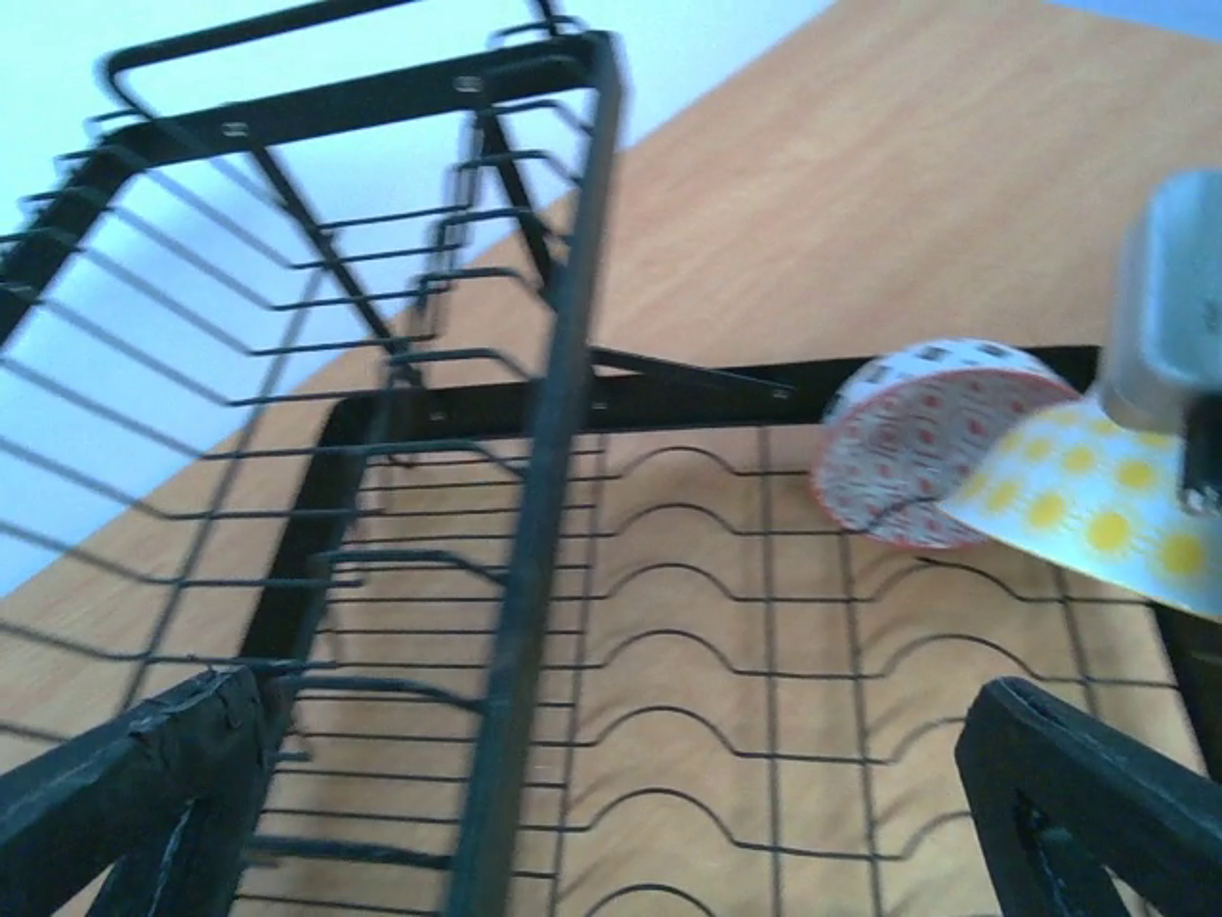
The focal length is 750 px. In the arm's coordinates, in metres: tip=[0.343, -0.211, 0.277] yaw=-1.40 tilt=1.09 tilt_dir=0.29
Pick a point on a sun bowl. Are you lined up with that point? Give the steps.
Sun bowl: pixel (1089, 526)
Going straight down, the gripper lands at: (749, 910)
Offset right in the picture ≈ 0.108 m
Offset up in the picture ≈ 0.075 m
Picture right, in the arm's axes = (cos(yaw), sin(yaw)) = (cos(-1.40), sin(-1.40)) = (0.170, -0.985)
Picture up, in the arm's axes = (-sin(yaw), cos(yaw)) = (0.985, 0.170)
Move = offset right × picture right + offset up × picture up = 0.108 × (0.170, -0.985) + 0.075 × (0.985, 0.170) = (0.092, -0.094) m
Target = tip + move = (0.343, -0.211) + (0.092, -0.094) = (0.435, -0.305) m
Length of the move = √(0.092² + (-0.094)²) = 0.132 m
Lined up (within 0.02 m)? 0.132 ≥ 0.02, so no
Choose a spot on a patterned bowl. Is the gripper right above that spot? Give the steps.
Patterned bowl: pixel (927, 440)
Going straight down, the gripper lands at: (749, 910)
Offset right in the picture ≈ 0.096 m
Offset up in the picture ≈ 0.167 m
Picture right, in the arm's axes = (cos(yaw), sin(yaw)) = (cos(-1.40), sin(-1.40)) = (0.170, -0.985)
Picture up, in the arm's axes = (-sin(yaw), cos(yaw)) = (0.985, 0.170)
Move = offset right × picture right + offset up × picture up = 0.096 × (0.170, -0.985) + 0.167 × (0.985, 0.170) = (0.181, -0.066) m
Target = tip + move = (0.343, -0.211) + (0.181, -0.066) = (0.524, -0.277) m
Length of the move = √(0.181² + (-0.066)²) = 0.193 m
Lined up (within 0.02 m)? 0.193 ≥ 0.02, so no
